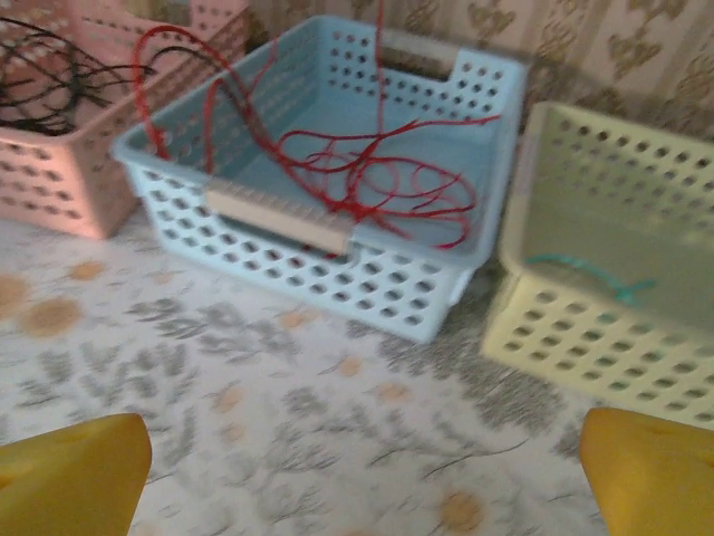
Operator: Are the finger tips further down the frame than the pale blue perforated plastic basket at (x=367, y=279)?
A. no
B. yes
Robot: B
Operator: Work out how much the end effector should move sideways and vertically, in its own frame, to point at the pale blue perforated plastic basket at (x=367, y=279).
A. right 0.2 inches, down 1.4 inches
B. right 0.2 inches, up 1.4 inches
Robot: A
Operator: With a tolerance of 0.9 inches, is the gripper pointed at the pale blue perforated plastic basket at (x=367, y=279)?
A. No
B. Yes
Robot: A
